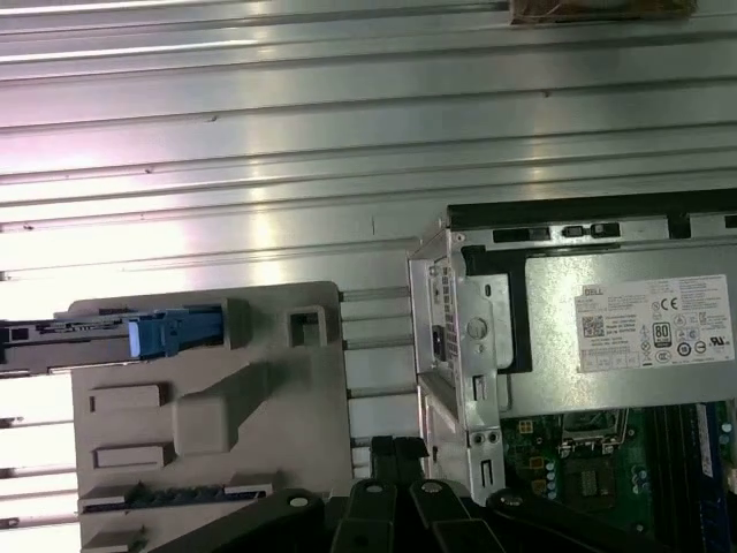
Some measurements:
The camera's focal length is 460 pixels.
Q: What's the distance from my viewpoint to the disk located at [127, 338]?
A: Roughly 217 mm.
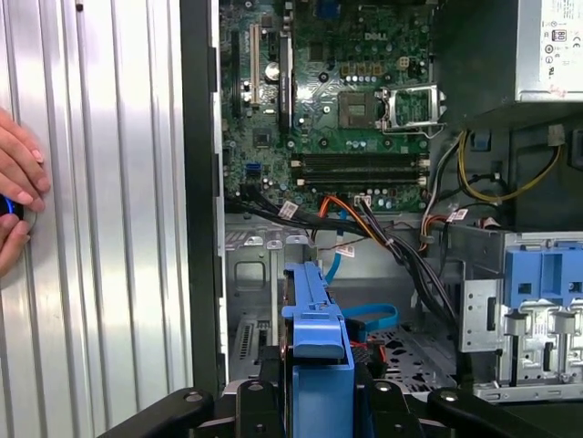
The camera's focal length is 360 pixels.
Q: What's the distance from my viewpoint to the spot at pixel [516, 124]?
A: Roughly 384 mm.
